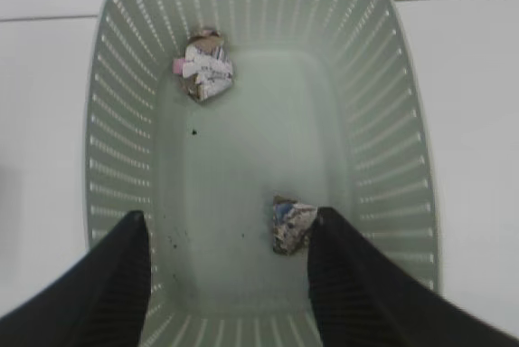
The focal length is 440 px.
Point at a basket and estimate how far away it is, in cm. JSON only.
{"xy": [316, 125], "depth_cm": 29.9}
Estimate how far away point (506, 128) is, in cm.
29.4
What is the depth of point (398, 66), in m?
0.227
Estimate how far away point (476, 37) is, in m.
0.311
